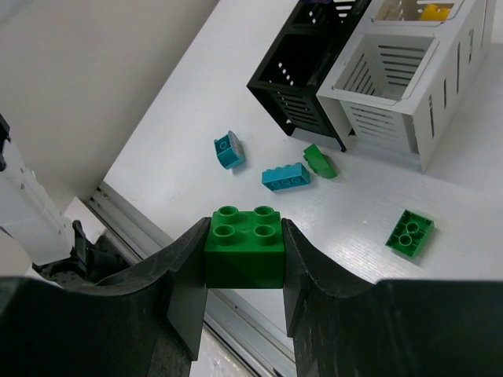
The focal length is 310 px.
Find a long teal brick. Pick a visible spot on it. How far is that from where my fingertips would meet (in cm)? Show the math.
Where the fingertips would meet: at (246, 226), depth ≈ 14.9 cm
Long teal brick: at (286, 177), depth ≈ 43.8 cm
Forward = object depth - fingertip depth = 43.8 - 14.9 = 28.9 cm
Right of the fingertips ≈ 4.6 cm
Down from the fingertips ≈ -3.1 cm
Distance = √(forward² + right² + down²) = √(28.9² + 4.6² + (-3.1)²) = 29.4 cm
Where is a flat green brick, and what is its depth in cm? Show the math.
Location: (409, 233)
Opposite edges: (399, 253), (420, 215)
Span in pixels = √((420 - 399)² + (253 - 215)²) = 43 px
Real span ≈ 4.8 cm
Distance = focal length × real span / span in pixels = 310 × 4.8 / 43 = 34.6 cm
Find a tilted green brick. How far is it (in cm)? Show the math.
Location: (318, 160)
Opposite edges: (307, 148), (331, 179)
Span in pixels = √((331 - 307)² + (179 - 148)²) = 39 px
Real span ≈ 5.4 cm
Distance = focal length × real span / span in pixels = 310 × 5.4 / 39 = 42.9 cm
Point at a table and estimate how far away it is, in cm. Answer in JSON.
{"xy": [464, 228], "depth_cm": 33.0}
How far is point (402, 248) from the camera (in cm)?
33.8
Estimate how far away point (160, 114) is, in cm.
73.2
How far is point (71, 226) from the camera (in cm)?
48.1
